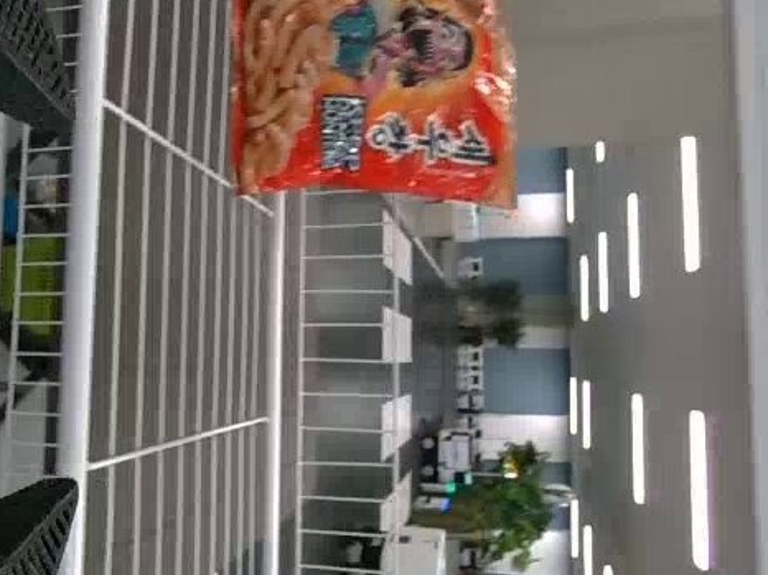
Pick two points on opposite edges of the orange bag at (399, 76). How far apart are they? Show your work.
Physical size ≈ 19.9 cm
Opposite edges: (234, 68), (514, 83)
Size in pixels = sqrt((514 - 234)^2 + (83 - 68)^2) = 280 px
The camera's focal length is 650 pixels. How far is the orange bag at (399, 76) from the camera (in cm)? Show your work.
Depth = focal length * physical size / size in pixels = 650 * 19.9 / 280 = 46.2 cm
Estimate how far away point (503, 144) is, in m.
0.472
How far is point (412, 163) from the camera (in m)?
0.469
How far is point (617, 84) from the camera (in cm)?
175.6
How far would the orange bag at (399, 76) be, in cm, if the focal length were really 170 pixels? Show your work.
Depth = focal length * physical size / size in pixels = 170 * 19.9 / 280 = 12.1 cm
